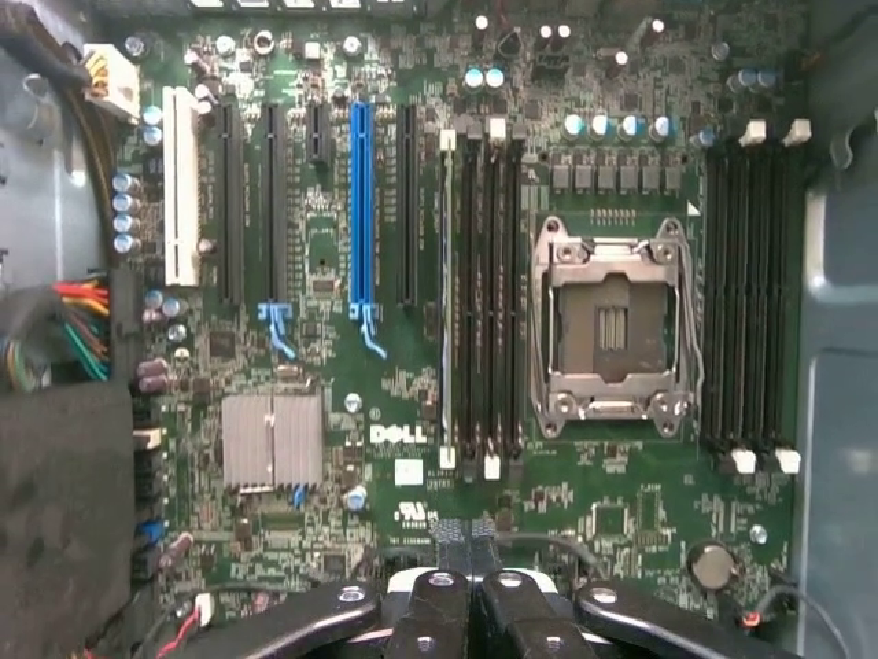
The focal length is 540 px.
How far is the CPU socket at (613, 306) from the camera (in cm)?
25.1
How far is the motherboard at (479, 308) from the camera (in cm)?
25.2
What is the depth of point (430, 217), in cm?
25.3
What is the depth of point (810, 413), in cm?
25.0
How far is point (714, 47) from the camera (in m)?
0.249
